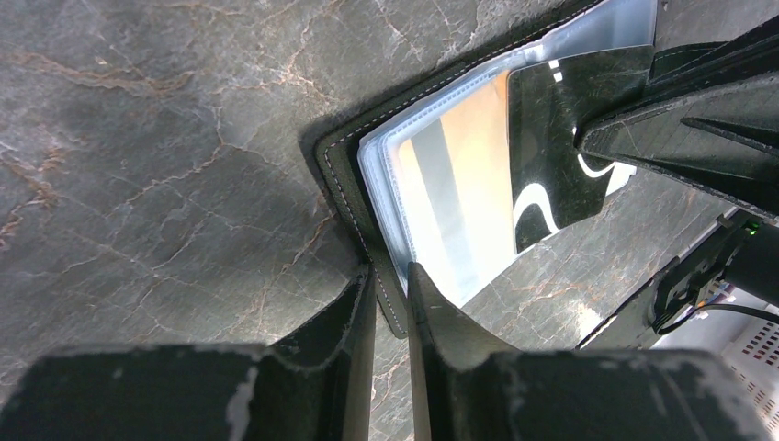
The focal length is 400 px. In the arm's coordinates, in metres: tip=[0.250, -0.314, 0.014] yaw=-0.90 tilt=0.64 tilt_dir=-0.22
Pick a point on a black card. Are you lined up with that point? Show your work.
Black card: pixel (560, 147)
Spot straight below the gripper: (390, 271)
Offset right in the image: about 0.081 m
Offset up in the image: about 0.035 m
Image right, in the arm's axes = (cos(yaw), sin(yaw)) = (cos(-0.90), sin(-0.90)) = (0.622, -0.783)
Image up, in the arm's axes = (-sin(yaw), cos(yaw)) = (0.783, 0.622)
Move = offset right * image right + offset up * image up = 0.081 * (0.622, -0.783) + 0.035 * (0.783, 0.622) = (0.078, -0.042) m
Target = tip + move = (0.250, -0.314) + (0.078, -0.042) = (0.328, -0.356) m
Length of the move = sqrt(0.078^2 + (-0.042)^2) = 0.089 m
Lined up (within 0.02 m)? 0.089 >= 0.02, so no
